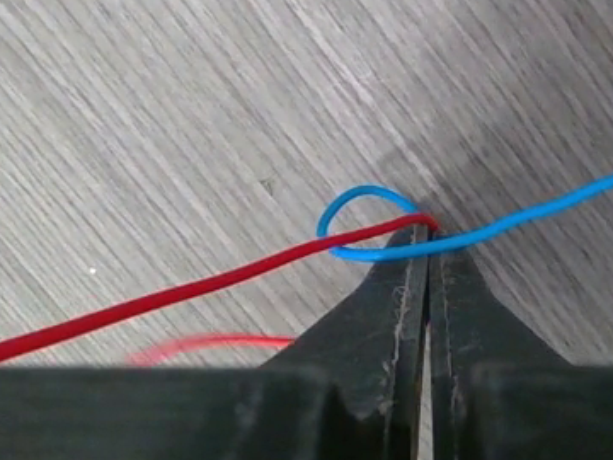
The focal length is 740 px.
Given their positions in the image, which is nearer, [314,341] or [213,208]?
[314,341]

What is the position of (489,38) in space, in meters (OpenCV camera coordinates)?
(0.034, -0.035, 0.130)

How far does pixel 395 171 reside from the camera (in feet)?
0.484

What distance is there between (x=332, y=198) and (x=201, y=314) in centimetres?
4.5

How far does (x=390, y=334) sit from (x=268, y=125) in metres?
0.073

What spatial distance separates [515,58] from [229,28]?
0.186 feet

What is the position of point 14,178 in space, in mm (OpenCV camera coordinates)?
(-65, -12, 181)

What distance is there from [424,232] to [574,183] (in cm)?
3.1

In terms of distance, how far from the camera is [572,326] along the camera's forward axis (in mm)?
147

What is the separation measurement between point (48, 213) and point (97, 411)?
0.154 m

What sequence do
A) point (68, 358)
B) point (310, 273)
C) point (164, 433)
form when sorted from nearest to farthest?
point (164, 433), point (310, 273), point (68, 358)

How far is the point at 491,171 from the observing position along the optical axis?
0.140 meters

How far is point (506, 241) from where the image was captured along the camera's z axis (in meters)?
0.145

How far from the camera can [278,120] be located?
5.99 inches

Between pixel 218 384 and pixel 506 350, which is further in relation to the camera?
pixel 506 350

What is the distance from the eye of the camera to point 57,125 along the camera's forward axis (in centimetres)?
17.1

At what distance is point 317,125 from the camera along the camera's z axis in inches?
5.89

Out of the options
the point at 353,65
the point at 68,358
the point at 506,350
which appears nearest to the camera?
the point at 506,350

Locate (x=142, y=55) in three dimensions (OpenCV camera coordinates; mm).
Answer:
(-33, -36, 157)

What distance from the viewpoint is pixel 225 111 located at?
155mm

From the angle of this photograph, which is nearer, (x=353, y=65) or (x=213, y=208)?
(x=353, y=65)

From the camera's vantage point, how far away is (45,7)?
161 mm
